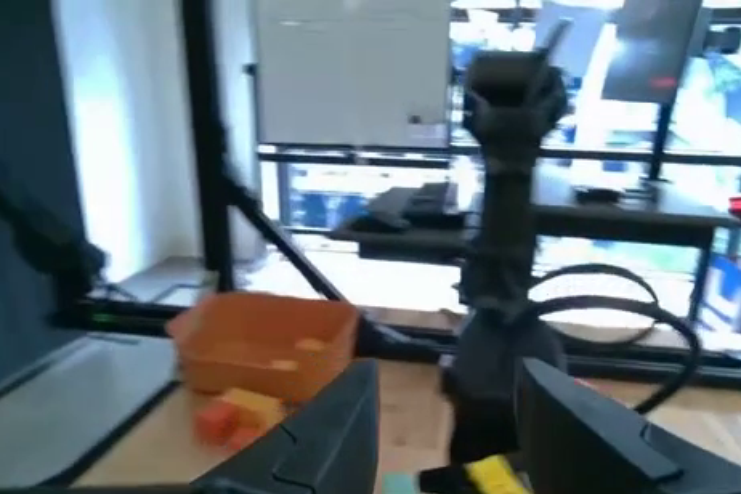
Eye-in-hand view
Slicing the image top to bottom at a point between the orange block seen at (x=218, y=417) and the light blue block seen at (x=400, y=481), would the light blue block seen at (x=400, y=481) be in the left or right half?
right

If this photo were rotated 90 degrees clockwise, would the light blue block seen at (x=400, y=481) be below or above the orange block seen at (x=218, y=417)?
below

